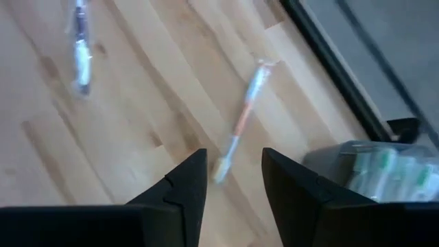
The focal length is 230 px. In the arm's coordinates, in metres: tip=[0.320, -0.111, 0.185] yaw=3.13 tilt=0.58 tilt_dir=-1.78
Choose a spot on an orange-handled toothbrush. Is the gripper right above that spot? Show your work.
Orange-handled toothbrush: at (243, 118)
Spot straight below the gripper: (207, 165)
Gap right in the picture ≈ 0.048 m
Gap up in the picture ≈ 0.065 m
Picture right, in the arm's axes = (cos(yaw), sin(yaw)) = (cos(3.13), sin(3.13)) = (-1.000, 0.012)
Picture up, in the arm's axes = (-sin(yaw), cos(yaw)) = (-0.012, -1.000)
Move = gap right × picture right + gap up × picture up = 0.048 × (-1.000, 0.012) + 0.065 × (-0.012, -1.000) = (-0.049, -0.064) m
Goal = tip + move = (0.320, -0.111) + (-0.049, -0.064) = (0.271, -0.175) m
Length of the move = √((-0.049)² + (-0.064)²) = 0.081 m
Lined up (within 0.02 m)? 0.081 ≥ 0.02, so no
